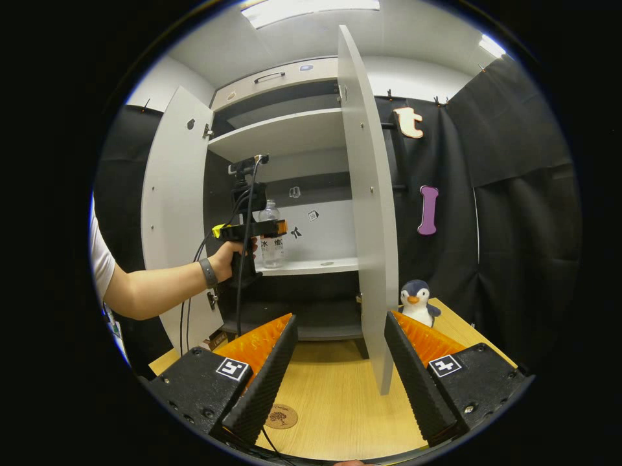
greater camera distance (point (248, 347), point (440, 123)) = point (440, 123)
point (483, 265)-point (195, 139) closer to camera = point (195, 139)
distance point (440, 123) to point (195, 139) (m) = 1.267
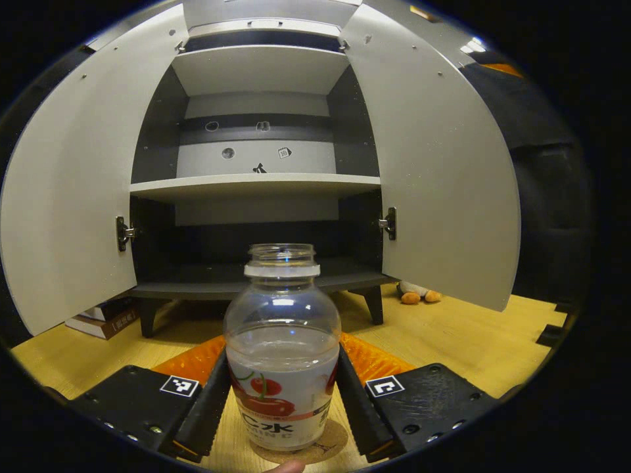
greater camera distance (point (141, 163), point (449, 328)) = point (449, 328)
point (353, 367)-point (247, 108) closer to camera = point (353, 367)
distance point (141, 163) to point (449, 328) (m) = 0.701
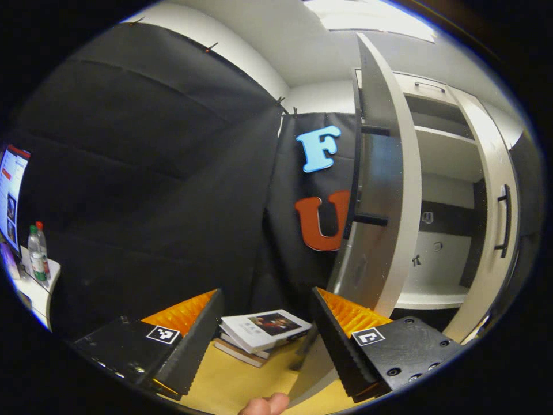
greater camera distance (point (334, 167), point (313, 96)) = point (313, 96)
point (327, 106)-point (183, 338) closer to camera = point (183, 338)
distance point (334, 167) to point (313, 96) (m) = 0.937
